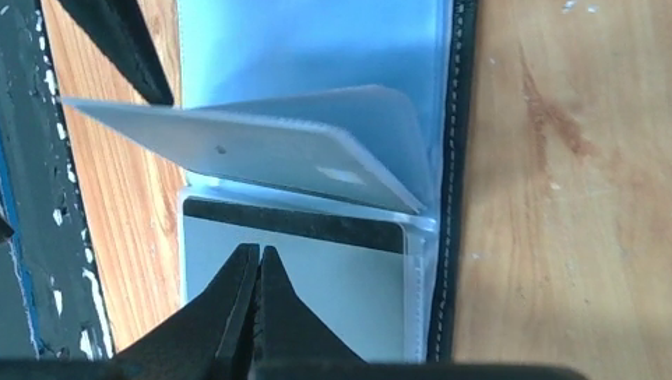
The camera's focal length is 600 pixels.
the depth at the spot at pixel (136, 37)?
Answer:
approx. 0.13m
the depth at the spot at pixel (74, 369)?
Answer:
approx. 0.03m
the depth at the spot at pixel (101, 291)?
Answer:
approx. 0.27m
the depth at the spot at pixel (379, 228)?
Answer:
approx. 0.16m
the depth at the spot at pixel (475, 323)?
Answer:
approx. 0.16m
